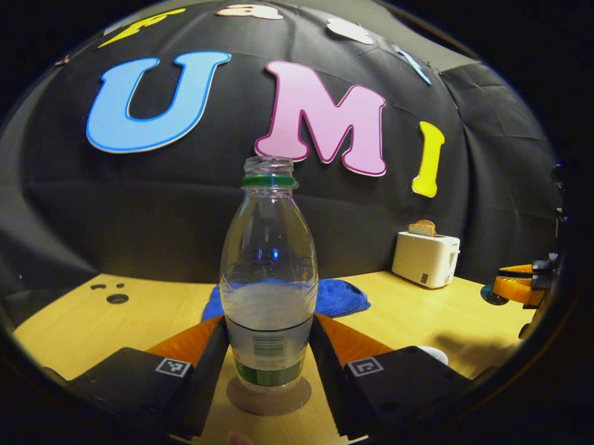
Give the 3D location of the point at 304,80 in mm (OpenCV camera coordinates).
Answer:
(34, -382, 362)

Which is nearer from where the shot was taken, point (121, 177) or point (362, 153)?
point (121, 177)

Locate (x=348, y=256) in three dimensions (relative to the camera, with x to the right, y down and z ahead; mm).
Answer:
(142, 105, 535)

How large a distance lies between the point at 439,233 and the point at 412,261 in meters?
0.302

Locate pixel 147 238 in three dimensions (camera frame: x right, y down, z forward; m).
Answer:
(-0.312, 0.037, 0.338)

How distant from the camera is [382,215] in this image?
1.785 ft

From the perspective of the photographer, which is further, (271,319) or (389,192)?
(389,192)

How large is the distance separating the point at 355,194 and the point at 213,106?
1.303 feet

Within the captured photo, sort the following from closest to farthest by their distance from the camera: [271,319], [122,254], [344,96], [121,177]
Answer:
[271,319]
[121,177]
[122,254]
[344,96]

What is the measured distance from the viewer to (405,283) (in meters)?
0.518

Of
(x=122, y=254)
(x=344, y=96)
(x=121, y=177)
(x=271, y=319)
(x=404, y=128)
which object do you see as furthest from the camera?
(x=404, y=128)

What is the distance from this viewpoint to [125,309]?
236mm

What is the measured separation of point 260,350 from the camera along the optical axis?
0.310ft

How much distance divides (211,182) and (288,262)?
0.322 meters

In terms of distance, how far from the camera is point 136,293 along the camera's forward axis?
30.3 centimetres

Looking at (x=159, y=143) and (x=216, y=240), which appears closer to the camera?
(x=159, y=143)

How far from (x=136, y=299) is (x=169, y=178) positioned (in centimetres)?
29.4

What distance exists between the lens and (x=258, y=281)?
92 mm

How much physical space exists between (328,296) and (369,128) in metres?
0.482

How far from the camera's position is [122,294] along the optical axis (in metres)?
0.282

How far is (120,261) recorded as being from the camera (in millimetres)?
326

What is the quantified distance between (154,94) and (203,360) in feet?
1.582

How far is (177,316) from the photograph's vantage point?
273 mm
